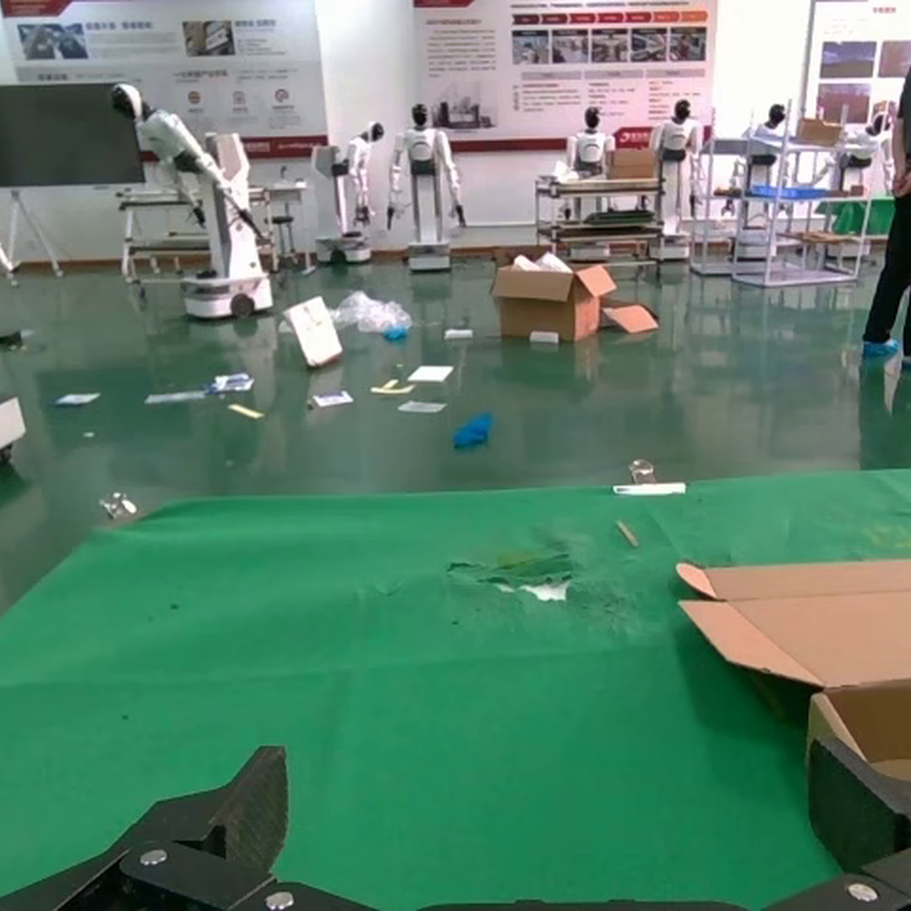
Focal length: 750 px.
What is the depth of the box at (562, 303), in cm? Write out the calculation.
True size ≈ 54.8 cm
Edges: (500, 305), (600, 303)
Size in pixels = √((600 - 500)² + (305 - 303)²) = 100 px
Distance = focal length · true size / size in pixels = 750 · 54.8 / 100 = 411.0 cm
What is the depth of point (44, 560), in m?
1.973
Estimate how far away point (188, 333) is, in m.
4.318
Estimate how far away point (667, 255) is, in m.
5.609
